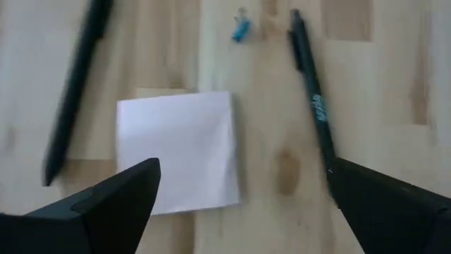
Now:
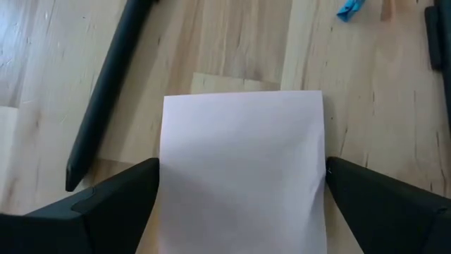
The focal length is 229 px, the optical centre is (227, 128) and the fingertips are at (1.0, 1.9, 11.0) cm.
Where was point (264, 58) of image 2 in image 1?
[185, 71]
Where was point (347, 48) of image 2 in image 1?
[241, 59]
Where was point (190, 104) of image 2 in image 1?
[137, 107]
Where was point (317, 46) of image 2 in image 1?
[221, 60]
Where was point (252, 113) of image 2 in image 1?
[180, 111]
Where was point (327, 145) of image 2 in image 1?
[236, 127]
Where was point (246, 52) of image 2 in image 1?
[172, 69]
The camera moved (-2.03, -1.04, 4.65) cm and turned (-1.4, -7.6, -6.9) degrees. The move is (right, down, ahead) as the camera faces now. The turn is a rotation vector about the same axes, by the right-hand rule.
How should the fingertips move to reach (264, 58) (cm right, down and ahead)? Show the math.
Match in image 1: (185, 71)
Lens distortion: small
With the camera's turn undone = (185, 71) rotated by (1.4, 7.6, 6.9) degrees = (223, 63)
Parallax in x = 223 - 264 = -41 px
Pixels from centre = 223 - 227 = -4 px
Depth = (focal length · move right - pixels from centre · move ahead) / parallax = (229 · (-2.03) - (-4) · 4.65) / (-41) = (-464.87 - (-18.6)) / (-41) = -446.27 / (-41) = 10.9 cm
Right of the camera = (x - centre x) · depth / focal length = (264 - 227) · 10.9 / 229 = 1.8 cm
Down from the camera = (y - centre y) · depth / focal length = (58 - 128) · 10.9 / 229 = -3.3 cm
Offset = (right, down, depth) - fingertips = (1.8, -3.3, 10.9) - (1.0, 1.9, 11.0) = (0.8, -5.2, -0.1) cm
Between the fingers? no
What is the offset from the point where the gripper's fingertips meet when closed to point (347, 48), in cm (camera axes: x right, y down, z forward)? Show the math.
Match in image 1: (241, 59)
Lens distortion: small
With the camera's turn undone = (241, 59) rotated by (1.4, 7.6, 6.9) degrees = (281, 56)
Parallax in x = 281 - 347 = -66 px
Pixels from centre = 281 - 227 = 54 px
Depth = (focal length · move right - pixels from centre · move ahead) / parallax = (229 · (-2.03) - 54 · 4.65) / (-66) = (-464.87 - 251.1) / (-66) = -715.97 / (-66) = 10.8 cm
Right of the camera = (x - centre x) · depth / focal length = (347 - 227) · 10.8 / 229 = 5.7 cm
Down from the camera = (y - centre y) · depth / focal length = (48 - 128) · 10.8 / 229 = -3.8 cm
Offset = (right, down, depth) - fingertips = (5.7, -3.8, 10.8) - (1.0, 1.9, 11.0) = (4.7, -5.7, -0.2) cm
Between the fingers? no
